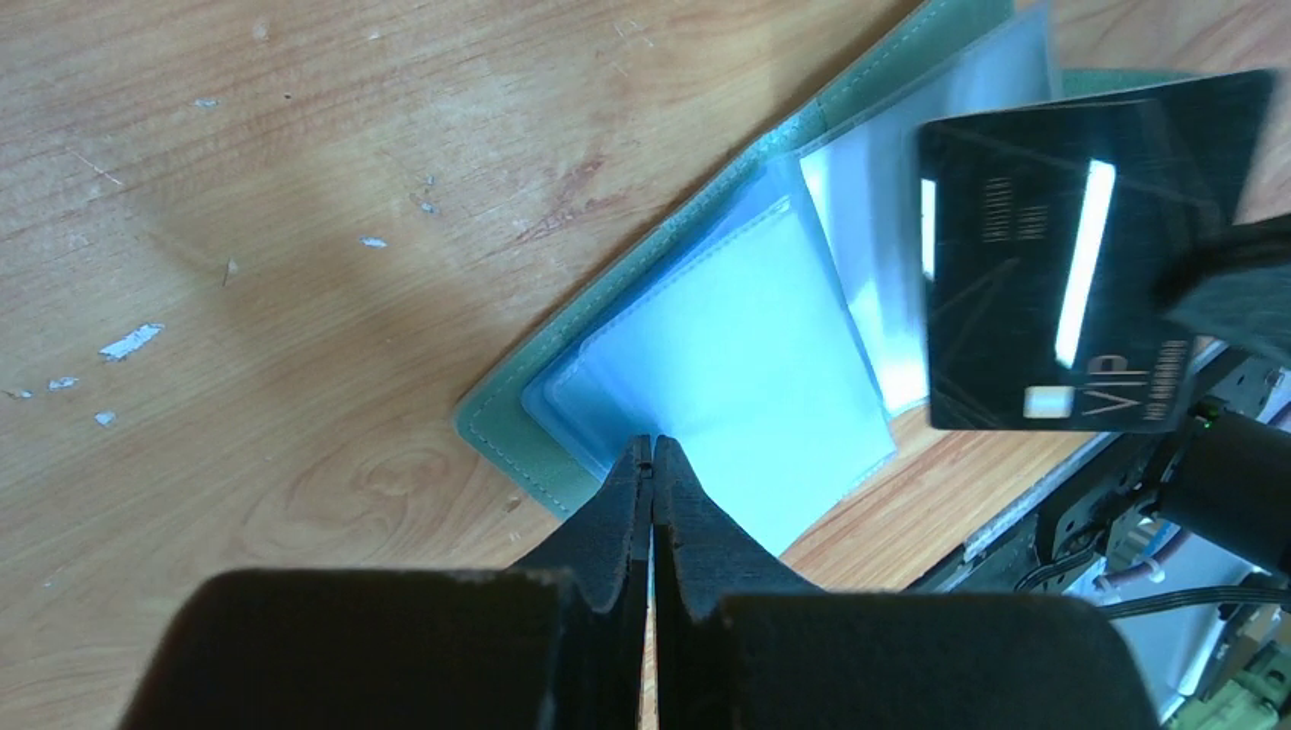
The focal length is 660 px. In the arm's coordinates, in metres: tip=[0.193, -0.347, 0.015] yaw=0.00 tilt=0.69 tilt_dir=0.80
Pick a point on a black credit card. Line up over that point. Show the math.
Black credit card: pixel (1078, 189)
Where the gripper would land: (631, 430)
Offset right in the picture ≈ 0.070 m
Offset up in the picture ≈ 0.059 m
Picture right, in the arm's axes = (cos(yaw), sin(yaw)) = (cos(0.00), sin(0.00)) = (1.000, 0.000)
Picture up, in the arm's axes = (-sin(yaw), cos(yaw)) = (0.000, 1.000)
Move = offset right · picture right + offset up · picture up = 0.070 · (1.000, 0.000) + 0.059 · (0.000, 1.000) = (0.070, 0.059) m
Target = tip + move = (0.193, -0.347) + (0.070, 0.059) = (0.263, -0.288) m
Length of the move = √(0.070² + 0.059²) = 0.092 m
Lined up before the move (within 0.02 m)? 0.092 ≥ 0.02, so no
